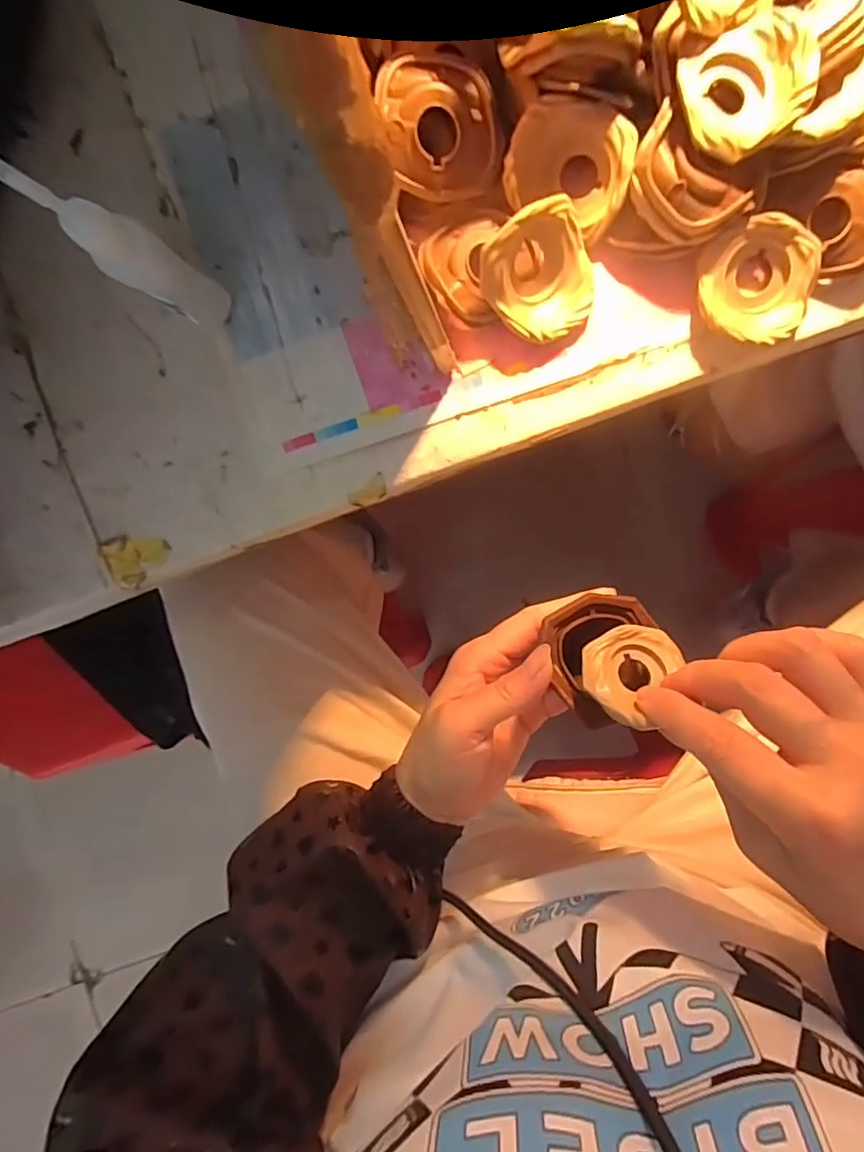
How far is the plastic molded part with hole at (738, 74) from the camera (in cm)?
21.2
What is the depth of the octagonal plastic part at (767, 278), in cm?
24.3
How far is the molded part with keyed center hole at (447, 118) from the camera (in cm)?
22.4
